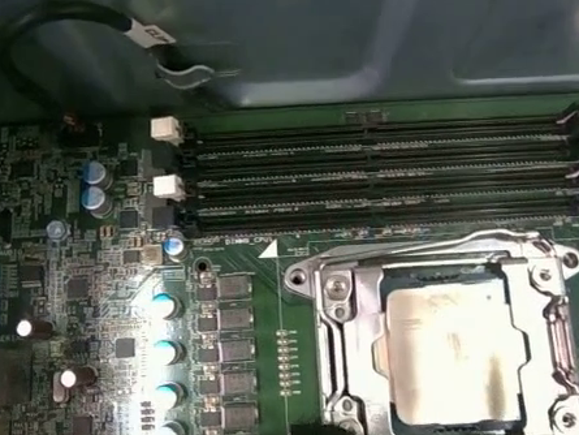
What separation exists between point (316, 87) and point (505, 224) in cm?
8.2

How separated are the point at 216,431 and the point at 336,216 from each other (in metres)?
0.082

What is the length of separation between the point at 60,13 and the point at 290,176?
0.086 metres

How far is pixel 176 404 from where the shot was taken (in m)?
0.159

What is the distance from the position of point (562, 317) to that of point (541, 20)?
0.304 ft

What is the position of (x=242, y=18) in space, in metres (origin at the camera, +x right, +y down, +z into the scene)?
(-0.013, -0.056, 0.149)

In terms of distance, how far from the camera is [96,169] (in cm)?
17.6

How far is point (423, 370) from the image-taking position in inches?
6.32

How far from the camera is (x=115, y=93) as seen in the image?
17.6 centimetres

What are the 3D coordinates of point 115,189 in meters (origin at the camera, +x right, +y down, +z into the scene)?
(-0.062, -0.010, 0.183)

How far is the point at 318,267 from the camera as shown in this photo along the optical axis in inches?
6.82

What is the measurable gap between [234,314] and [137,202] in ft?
0.175

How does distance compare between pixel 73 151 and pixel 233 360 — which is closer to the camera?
pixel 233 360

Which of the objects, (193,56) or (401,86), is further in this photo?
(401,86)

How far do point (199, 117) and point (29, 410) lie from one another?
0.115 metres

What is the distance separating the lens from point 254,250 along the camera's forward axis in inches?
6.98

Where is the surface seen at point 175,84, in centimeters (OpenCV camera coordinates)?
(-3.8, -4.4, 17.3)

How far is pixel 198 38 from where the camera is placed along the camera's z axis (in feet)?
0.515

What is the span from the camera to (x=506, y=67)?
179mm

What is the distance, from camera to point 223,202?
0.587ft

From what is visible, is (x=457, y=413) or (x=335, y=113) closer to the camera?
(x=457, y=413)
